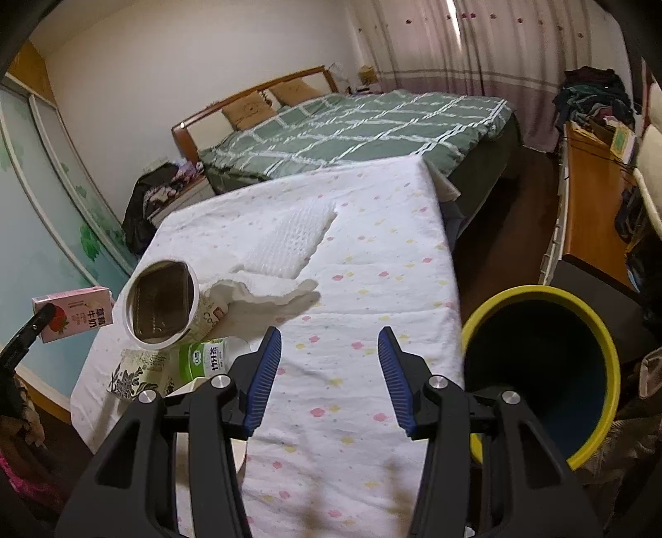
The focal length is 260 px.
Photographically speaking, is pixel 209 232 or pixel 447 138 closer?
pixel 209 232

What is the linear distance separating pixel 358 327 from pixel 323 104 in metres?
2.500

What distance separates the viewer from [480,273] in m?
1.142

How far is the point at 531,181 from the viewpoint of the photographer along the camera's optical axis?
59.22 inches

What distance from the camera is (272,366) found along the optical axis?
0.098 meters

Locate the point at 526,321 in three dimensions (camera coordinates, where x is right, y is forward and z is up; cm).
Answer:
(26.0, 25.6, -6.7)

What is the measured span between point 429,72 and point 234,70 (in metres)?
2.104

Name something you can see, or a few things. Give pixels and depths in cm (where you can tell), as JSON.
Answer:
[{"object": "yellow-rimmed bin", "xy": [538, 373]}, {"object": "tipped paper cup", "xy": [166, 306], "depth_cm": 20.4}, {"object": "crumpled white tissue", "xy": [269, 286], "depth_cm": 26.8}, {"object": "green-labelled bottle", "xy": [207, 358], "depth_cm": 18.8}, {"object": "patterned flat box", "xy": [133, 375], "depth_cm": 21.6}, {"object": "tabletop", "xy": [372, 257], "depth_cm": 28.6}]

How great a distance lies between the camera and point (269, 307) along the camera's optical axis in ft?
0.909

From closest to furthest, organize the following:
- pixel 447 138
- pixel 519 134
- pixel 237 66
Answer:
pixel 447 138 < pixel 519 134 < pixel 237 66

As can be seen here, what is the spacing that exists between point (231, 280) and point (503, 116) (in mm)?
1761

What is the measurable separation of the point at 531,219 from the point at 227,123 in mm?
2637

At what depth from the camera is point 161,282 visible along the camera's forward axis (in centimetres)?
21.3

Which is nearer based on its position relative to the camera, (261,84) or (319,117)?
(319,117)

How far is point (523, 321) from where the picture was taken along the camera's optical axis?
257 millimetres

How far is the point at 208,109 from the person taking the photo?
6.036 feet

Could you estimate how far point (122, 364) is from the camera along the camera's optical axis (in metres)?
0.231

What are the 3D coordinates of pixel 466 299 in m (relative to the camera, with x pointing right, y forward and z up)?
(0.654, 1.075, -0.134)
